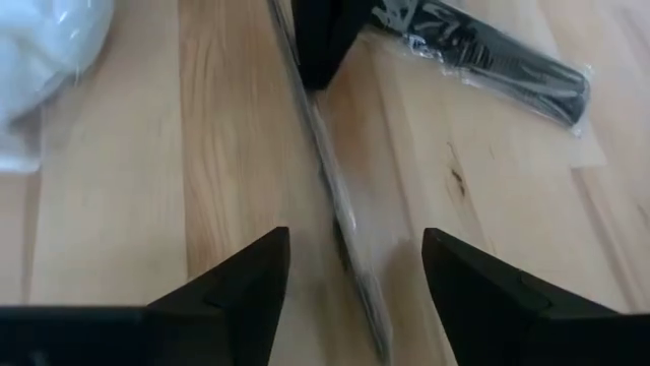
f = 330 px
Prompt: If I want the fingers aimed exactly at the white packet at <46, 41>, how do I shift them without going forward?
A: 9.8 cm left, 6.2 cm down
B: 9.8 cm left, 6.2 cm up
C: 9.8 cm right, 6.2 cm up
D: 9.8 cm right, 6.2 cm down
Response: B: 9.8 cm left, 6.2 cm up

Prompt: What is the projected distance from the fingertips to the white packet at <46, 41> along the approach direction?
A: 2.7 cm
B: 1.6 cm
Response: B: 1.6 cm

